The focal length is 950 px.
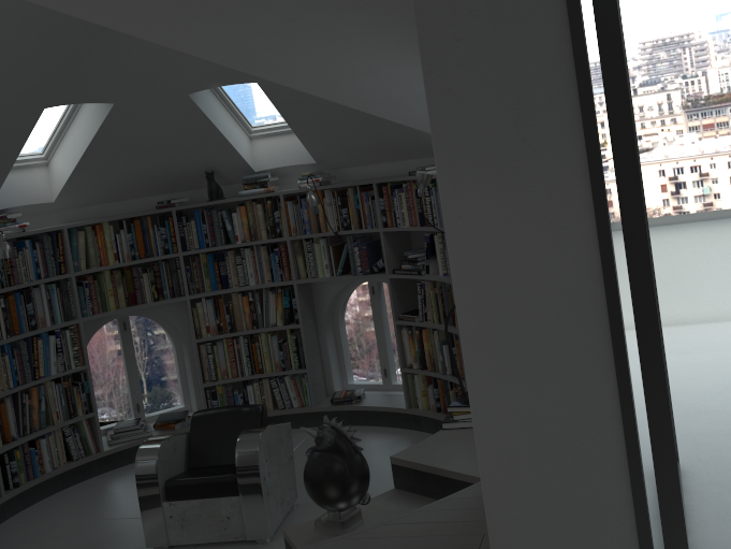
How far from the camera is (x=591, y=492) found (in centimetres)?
337

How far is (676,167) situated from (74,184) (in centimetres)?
1441

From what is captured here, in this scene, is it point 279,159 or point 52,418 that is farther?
point 279,159

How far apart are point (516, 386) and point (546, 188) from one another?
0.71m

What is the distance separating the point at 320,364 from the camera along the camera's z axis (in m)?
8.54

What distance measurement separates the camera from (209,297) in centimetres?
847

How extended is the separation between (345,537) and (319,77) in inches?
82.0

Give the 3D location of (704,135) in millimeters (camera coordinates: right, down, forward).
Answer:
(6800, -2769, 18771)

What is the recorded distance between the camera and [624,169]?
3.17m

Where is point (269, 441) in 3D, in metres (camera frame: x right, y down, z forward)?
(-0.61, 1.06, 6.19)

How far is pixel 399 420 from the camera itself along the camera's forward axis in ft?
26.0

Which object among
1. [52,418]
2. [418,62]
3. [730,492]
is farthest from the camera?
[52,418]

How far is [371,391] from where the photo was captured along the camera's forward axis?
8.55 meters

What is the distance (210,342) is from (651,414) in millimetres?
5537

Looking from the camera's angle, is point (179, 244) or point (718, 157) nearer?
point (179, 244)

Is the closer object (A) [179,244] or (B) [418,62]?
(B) [418,62]

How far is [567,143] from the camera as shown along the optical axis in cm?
318

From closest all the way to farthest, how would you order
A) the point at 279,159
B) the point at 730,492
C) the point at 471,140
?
the point at 471,140 → the point at 730,492 → the point at 279,159

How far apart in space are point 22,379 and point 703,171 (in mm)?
15138

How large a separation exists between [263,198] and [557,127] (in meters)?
5.26

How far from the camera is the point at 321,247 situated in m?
8.08

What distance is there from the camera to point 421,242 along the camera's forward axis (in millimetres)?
7767

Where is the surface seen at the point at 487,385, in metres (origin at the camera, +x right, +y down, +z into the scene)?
(0.43, 0.39, 3.41)
